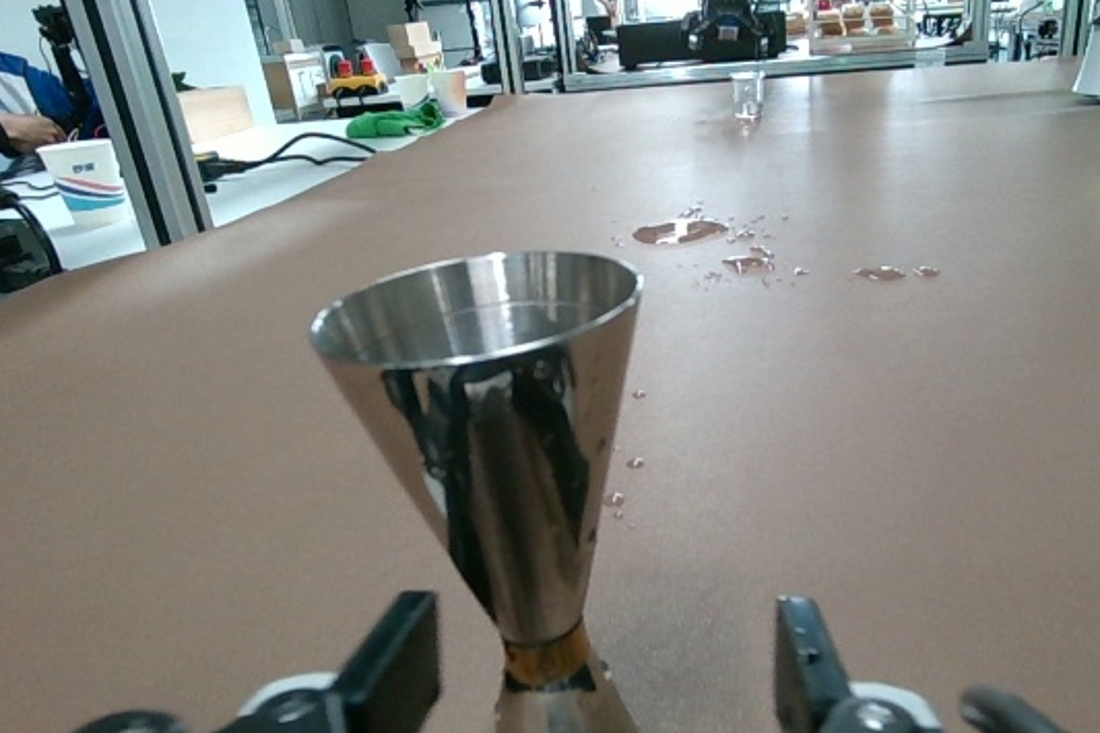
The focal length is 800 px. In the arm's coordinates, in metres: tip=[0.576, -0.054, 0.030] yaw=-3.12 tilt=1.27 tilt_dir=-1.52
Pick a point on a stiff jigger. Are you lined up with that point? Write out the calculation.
Stiff jigger: pixel (479, 364)
Going straight down, the gripper lands at: (603, 654)
Error right in the image: about -0.002 m
Error up in the image: about -0.039 m, ignoring height (the point only appears above the landing spot because of the viewpoint)
Image right, in the arm's axes = (cos(yaw), sin(yaw)) = (cos(-3.12), sin(-3.12)) = (-1.000, -0.022)
Image up, in the arm's axes = (-sin(yaw), cos(yaw)) = (0.022, -1.000)
Move = error right * image right + error up * image up = -0.002 * (-1.000, -0.022) + (-0.039) * (0.022, -1.000) = (0.001, 0.039) m
New position = tip + move = (0.576, -0.054) + (0.001, 0.039) = (0.577, -0.015) m
Distance to move = sqrt(0.001^2 + 0.039^2) = 0.039 m
Lined up (within 0.02 m)? 0.039 >= 0.02, so no
